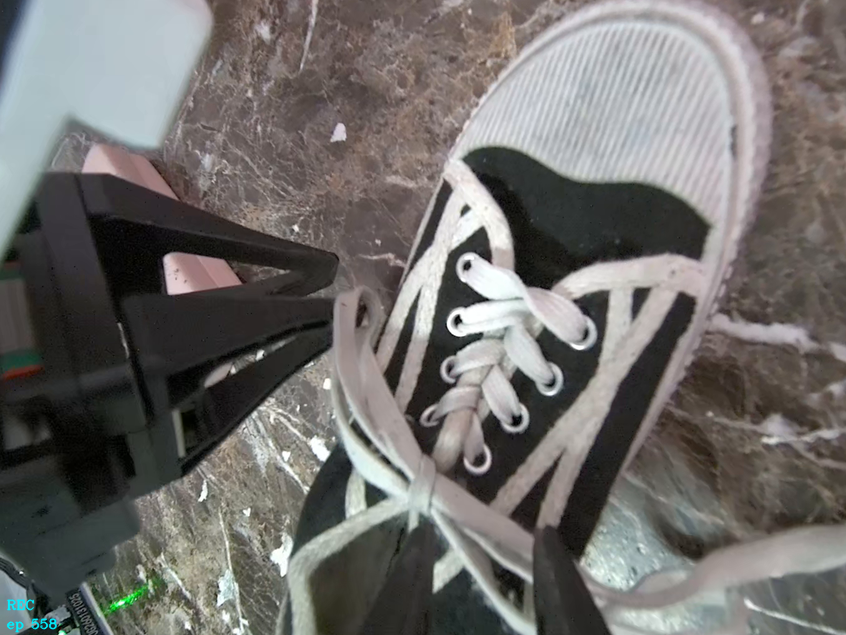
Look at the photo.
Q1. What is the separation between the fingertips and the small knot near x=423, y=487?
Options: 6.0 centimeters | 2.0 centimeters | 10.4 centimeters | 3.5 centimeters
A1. 2.0 centimeters

